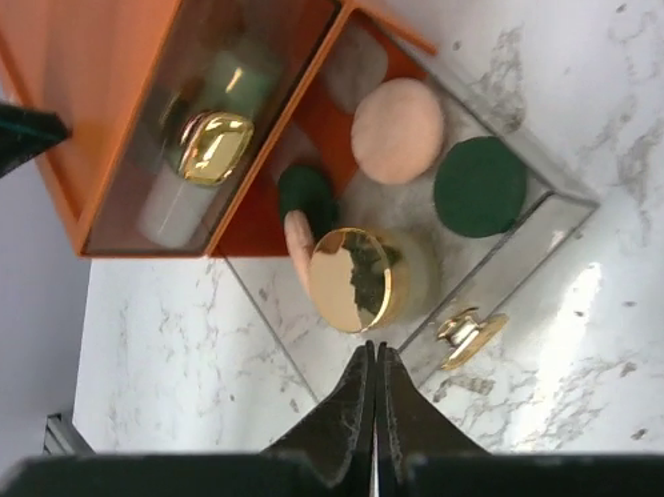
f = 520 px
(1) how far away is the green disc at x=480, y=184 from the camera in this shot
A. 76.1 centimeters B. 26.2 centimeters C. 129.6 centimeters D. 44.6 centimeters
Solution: B
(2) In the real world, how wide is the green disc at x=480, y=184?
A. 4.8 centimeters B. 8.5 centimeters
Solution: A
